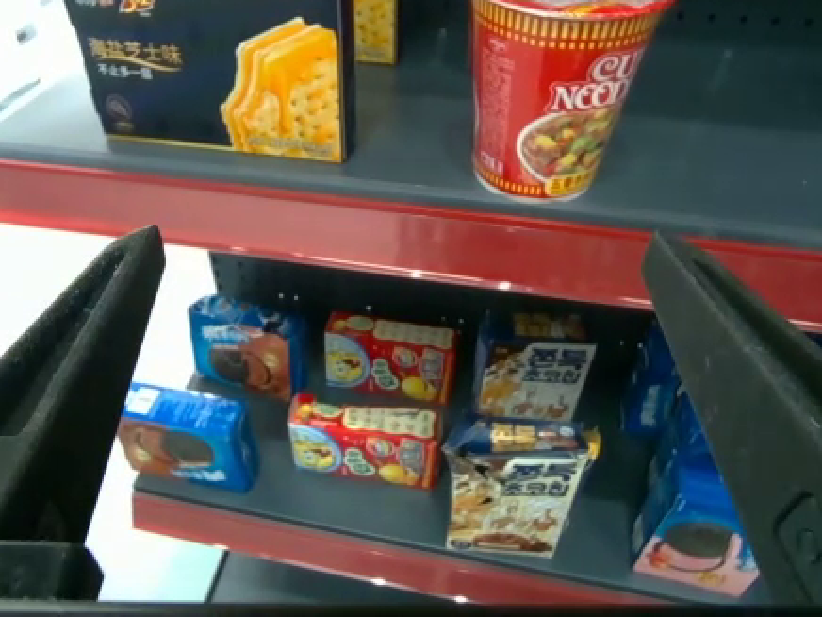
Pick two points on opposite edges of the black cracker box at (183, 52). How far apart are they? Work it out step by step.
Real span ~ 14.1 cm
Opposite edges: (81, 47), (352, 62)
Span in the image = sqrt((352 - 81)**2 + (62 - 47)**2) = 271 px
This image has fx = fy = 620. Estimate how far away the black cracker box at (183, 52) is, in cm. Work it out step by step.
Depth = focal length * real span / span in the image = 620 * 14.1 / 271 = 32.3 cm
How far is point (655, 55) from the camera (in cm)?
46.2
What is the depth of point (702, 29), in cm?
49.2
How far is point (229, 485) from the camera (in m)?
0.600
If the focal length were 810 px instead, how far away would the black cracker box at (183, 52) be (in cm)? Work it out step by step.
Depth = focal length * real span / span in the image = 810 * 14.1 / 271 = 42.1 cm
